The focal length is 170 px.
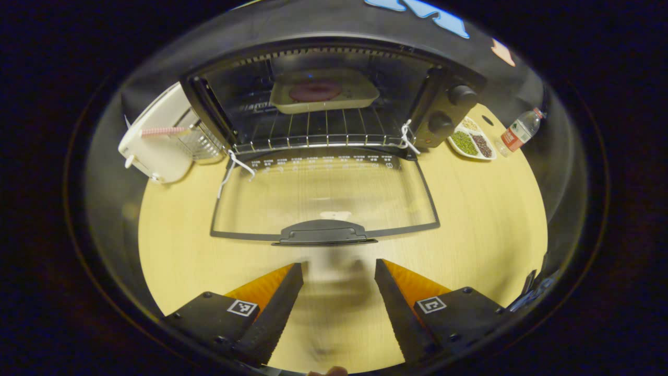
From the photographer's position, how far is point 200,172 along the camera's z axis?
23.9 cm

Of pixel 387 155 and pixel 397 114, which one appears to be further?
pixel 387 155

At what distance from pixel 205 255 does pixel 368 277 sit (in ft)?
0.774

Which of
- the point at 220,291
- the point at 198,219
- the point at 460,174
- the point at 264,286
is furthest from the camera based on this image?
the point at 460,174

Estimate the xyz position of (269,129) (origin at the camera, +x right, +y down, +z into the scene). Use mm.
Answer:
(-89, -96, 204)

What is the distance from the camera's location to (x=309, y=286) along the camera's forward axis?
6.69 inches

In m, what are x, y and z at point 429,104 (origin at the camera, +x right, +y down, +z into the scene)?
(0.117, -0.121, 0.154)

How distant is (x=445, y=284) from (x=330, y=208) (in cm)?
21.4

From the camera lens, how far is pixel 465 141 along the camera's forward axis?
0.854 ft

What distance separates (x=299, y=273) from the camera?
0.454 feet

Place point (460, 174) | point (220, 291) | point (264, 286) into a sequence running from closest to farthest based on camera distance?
1. point (264, 286)
2. point (220, 291)
3. point (460, 174)

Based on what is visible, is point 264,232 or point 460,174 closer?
point 264,232

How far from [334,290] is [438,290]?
0.430ft

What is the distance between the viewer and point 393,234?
192mm

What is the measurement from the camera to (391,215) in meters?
0.210

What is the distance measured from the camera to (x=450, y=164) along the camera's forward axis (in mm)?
252

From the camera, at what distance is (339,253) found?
0.189m

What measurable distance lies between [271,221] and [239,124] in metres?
0.158

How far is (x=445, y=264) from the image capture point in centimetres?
17.7

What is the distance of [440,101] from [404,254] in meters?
0.224

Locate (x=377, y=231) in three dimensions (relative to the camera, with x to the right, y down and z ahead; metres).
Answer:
(0.053, 0.056, 0.193)

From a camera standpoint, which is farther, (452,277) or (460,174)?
(460,174)

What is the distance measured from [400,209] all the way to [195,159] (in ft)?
1.157
